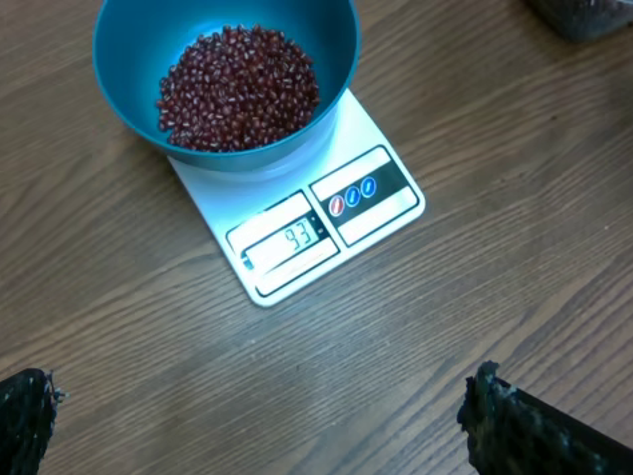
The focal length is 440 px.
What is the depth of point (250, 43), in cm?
33.4
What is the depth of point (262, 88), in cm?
32.1
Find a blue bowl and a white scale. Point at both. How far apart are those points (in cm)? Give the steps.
Blue bowl: pixel (146, 31), depth ~ 31.1 cm
White scale: pixel (297, 214), depth ~ 32.4 cm
Difference in the image plane ~ 17.1 cm
Depth difference = 32.4 - 31.1 = 1.3 cm
Total distance = sqrt(difference in the image plane**2 + depth difference**2) = sqrt(17.1**2 + 1.3**2) = 17.1 cm
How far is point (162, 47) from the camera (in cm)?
32.8
